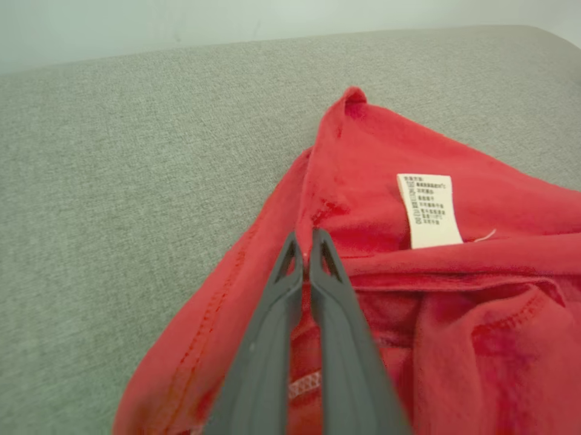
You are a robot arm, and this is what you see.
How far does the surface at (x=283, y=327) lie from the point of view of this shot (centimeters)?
6.8 centimeters or so.
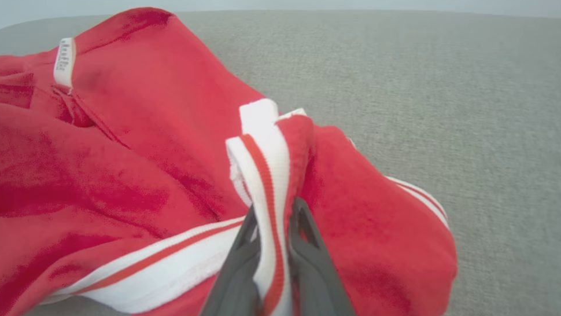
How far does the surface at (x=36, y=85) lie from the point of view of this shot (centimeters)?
18.2 centimeters or so.
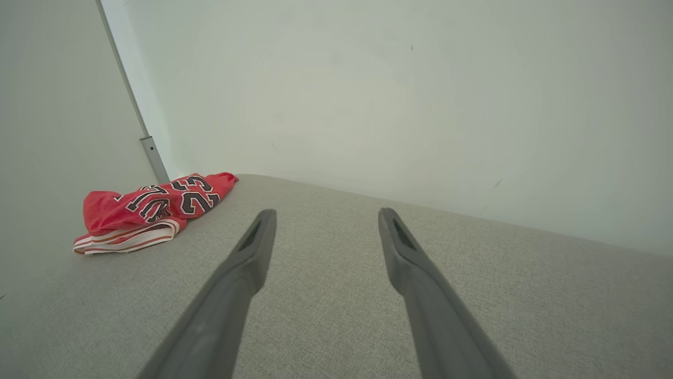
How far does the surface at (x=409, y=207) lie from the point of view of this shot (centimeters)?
41.4 centimeters or so.
